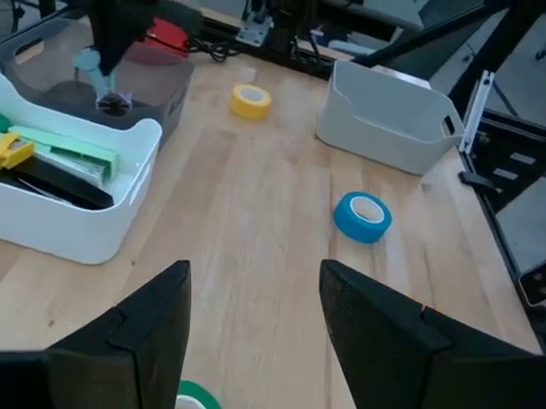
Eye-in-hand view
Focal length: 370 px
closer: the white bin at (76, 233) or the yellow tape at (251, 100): the white bin
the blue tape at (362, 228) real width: 2 inches
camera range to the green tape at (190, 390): 10 inches
